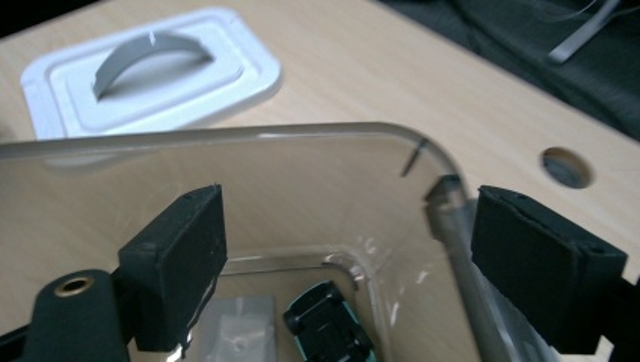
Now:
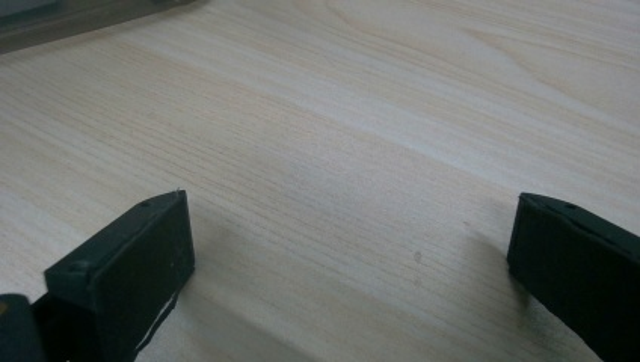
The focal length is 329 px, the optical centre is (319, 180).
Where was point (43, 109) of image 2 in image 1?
out of view
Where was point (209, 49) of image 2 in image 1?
out of view
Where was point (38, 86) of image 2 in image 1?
out of view
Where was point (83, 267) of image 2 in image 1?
on the gripper
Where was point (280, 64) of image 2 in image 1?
out of view
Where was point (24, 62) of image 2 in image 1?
out of view
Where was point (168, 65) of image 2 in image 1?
out of view
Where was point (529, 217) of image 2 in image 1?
on the gripper
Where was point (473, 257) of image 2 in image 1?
out of view
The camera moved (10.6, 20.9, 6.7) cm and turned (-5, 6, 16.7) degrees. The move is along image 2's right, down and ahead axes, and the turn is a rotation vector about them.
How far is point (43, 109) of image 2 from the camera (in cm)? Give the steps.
Match in image 1: out of view, so can't triangulate
Estimated depth ≈ 12.3 cm
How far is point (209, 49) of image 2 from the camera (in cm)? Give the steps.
Match in image 1: out of view, so can't triangulate
Estimated depth ≈ 13.8 cm
